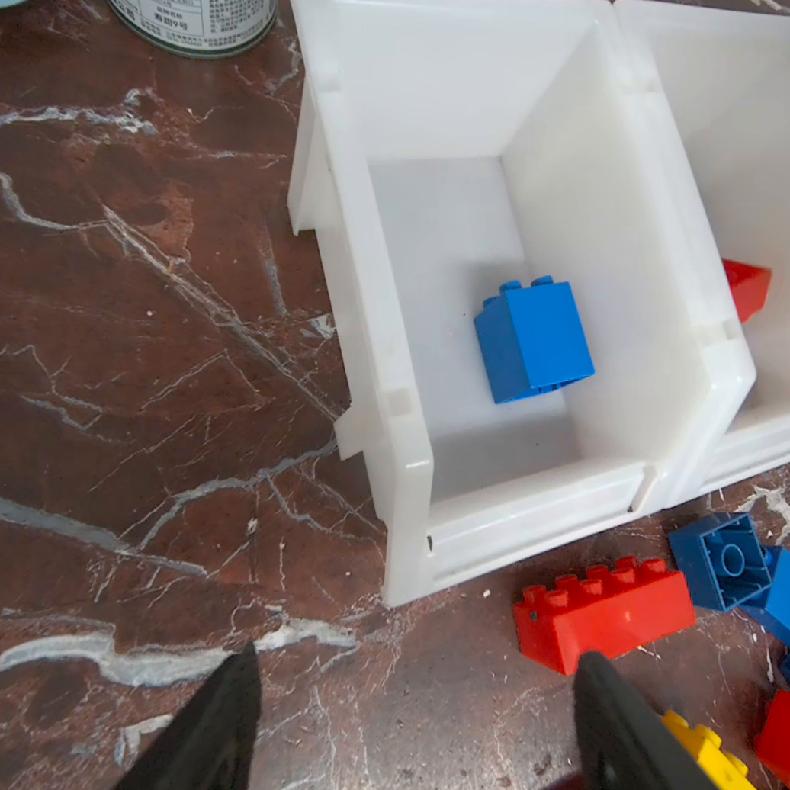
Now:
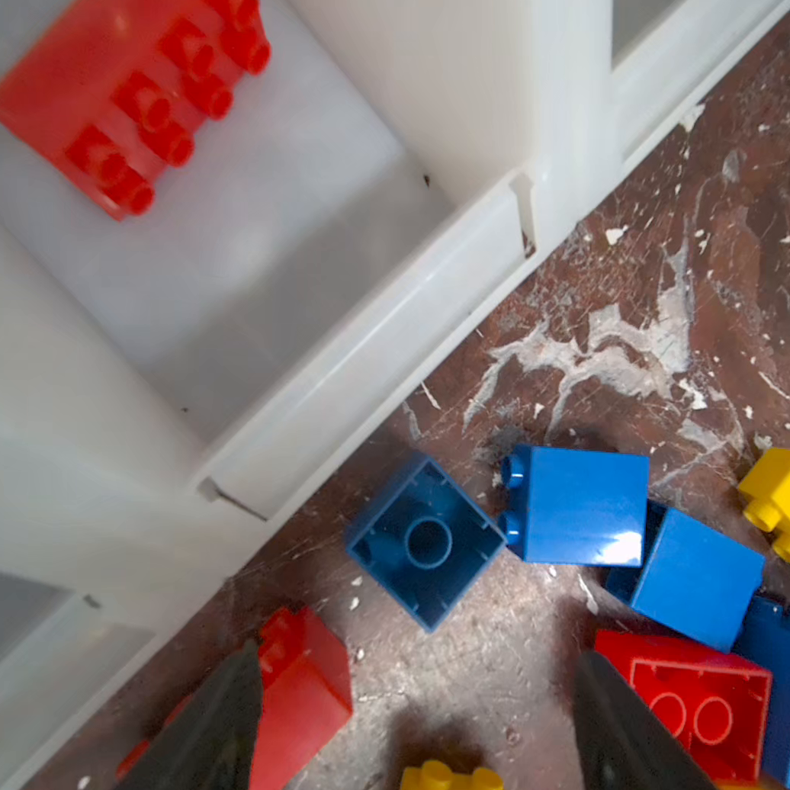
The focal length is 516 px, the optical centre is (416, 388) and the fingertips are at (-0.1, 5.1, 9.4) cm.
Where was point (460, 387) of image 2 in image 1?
[736, 496]
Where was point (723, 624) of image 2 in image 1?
out of view
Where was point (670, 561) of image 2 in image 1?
out of view
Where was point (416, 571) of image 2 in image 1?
[719, 574]
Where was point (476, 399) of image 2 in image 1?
[741, 507]
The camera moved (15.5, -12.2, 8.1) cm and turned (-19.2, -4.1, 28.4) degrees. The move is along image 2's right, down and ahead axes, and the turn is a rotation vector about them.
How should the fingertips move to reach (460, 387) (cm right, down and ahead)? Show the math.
In image 1: (736, 496)
Lens distortion: small
Without the rotation = (736, 496) rotated by (19.2, 4.1, -28.4) degrees = (773, 139)
Parallax in x = 773 − 460 = 313 px
Pixels from centre = 773 − 416 = 357 px
Depth = (focal length × move right − pixels from centre × move ahead) / parallax = (516 × 15.5 − 357 × 8.1) / 313 = (7998 − 2891.7) / 313 = 5106.3 / 313 = 16.3 cm
Right of the camera = (x − centre x) × depth / focal length = (460 − 416) × 16.3 / 516 = 1.4 cm
Down from the camera = (y − centre y) × depth / focal length = (387 − 388) × 16.3 / 516 = 0.0 cm
From the fingertips = (right, down, depth) − fingertips = (1.4, 0.0, 16.3) − (-0.1, 5.1, 9.4) = (1.5, -5.1, 6.9) cm
If I closed now, would that point be between the fingertips? no
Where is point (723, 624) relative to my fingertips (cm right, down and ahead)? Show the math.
In image 1: out of view, so can't triangulate
Depth by eye ≈ 16.1 cm
Right of the camera ≈ 9.6 cm
Down from the camera ≈ 6.9 cm
From the fingertips = (right, down, depth) − fingertips = (9.6, 6.9, 16.1) − (-0.1, 5.1, 9.4) = (9.7, 1.8, 6.7) cm
If I closed now, would that point be between the fingertips? no
